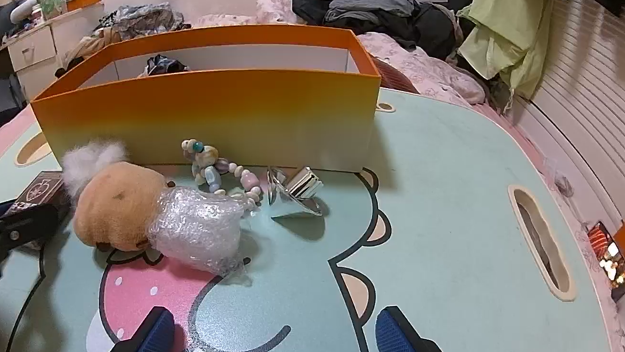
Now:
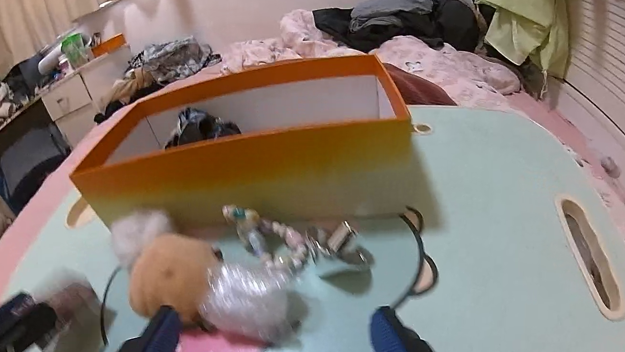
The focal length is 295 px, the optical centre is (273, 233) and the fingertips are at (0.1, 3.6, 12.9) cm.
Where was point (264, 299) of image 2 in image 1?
[218, 227]
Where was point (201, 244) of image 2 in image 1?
[155, 174]
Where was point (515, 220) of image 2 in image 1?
[468, 196]
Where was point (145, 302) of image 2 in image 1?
[90, 227]
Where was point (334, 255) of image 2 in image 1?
[291, 197]
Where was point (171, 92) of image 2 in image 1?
[146, 37]
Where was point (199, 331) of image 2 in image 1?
[143, 264]
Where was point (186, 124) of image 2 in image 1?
[154, 68]
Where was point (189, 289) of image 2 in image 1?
[139, 212]
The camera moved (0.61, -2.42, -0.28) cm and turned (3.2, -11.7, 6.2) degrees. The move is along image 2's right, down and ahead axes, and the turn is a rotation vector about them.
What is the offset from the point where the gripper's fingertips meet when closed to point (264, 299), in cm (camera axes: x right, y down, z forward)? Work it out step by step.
Same point in image 1: (218, 227)
Lens distortion: small
With the camera's turn undone = (218, 227) rotated by (-3.2, 11.7, -6.2) degrees = (279, 246)
Shift in y = 246 - 299 = -53 px
Pixels from centre = 246 - 233 = 13 px
Depth = (focal length * move down - pixels from centre * move ahead) / shift = (295 * (-2.42) - 13 * (-0.28)) / (-53) = (-713.9 - (-3.64)) / (-53) = -710.26 / (-53) = 13.4 cm
Right of the camera = (x - centre x) * depth / focal length = (264 - 273) * 13.4 / 295 = -0.4 cm
Down from the camera = (y - centre y) * depth / focal length = (299 - 233) * 13.4 / 295 = 3.0 cm
Offset = (right, down, depth) - fingertips = (-0.4, 3.0, 13.4) - (0.1, 3.6, 12.9) = (-0.5, -0.6, 0.5) cm
Between the fingers? maybe
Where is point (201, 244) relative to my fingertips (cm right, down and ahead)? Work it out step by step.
Same point in image 1: (155, 174)
Lens distortion: too large to triangulate
Depth by eye: about 16.1 cm
Right of the camera = (x - centre x) * depth / focal length = (201 - 273) * 16.1 / 295 = -3.9 cm
Down from the camera = (y - centre y) * depth / focal length = (244 - 233) * 16.1 / 295 = 0.6 cm
Offset = (right, down, depth) - fingertips = (-3.9, 0.6, 16.1) - (0.1, 3.6, 12.9) = (-4.0, -3.0, 3.2) cm
Between the fingers? no
